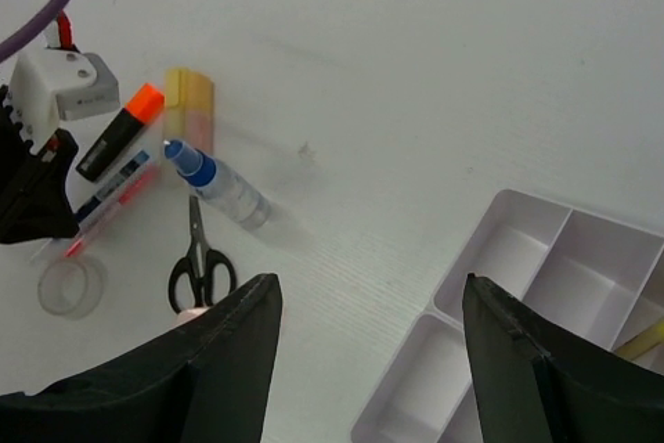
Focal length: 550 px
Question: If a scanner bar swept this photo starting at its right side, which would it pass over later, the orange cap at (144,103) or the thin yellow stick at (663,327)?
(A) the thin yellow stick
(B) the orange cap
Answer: (B)

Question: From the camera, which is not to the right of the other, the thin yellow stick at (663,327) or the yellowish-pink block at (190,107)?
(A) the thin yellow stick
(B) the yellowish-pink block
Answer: (B)

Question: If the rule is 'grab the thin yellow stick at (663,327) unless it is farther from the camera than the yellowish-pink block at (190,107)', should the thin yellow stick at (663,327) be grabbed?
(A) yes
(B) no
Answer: (A)

